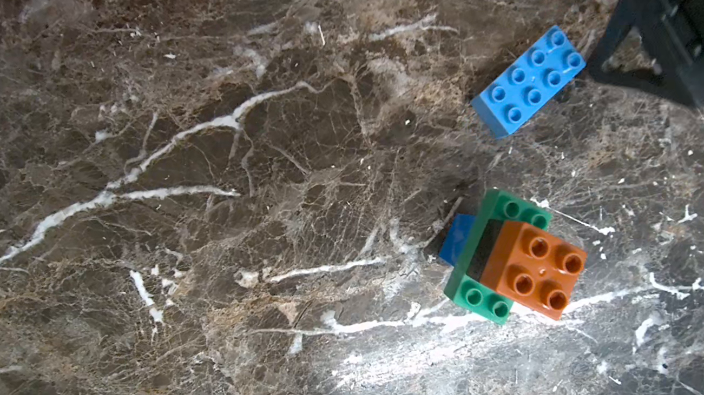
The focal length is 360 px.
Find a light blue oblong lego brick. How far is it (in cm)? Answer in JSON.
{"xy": [530, 82], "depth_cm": 22.9}
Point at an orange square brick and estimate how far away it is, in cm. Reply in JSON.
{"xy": [535, 270], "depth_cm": 16.0}
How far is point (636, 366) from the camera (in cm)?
26.3
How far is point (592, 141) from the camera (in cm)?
25.3
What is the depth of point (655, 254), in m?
0.259
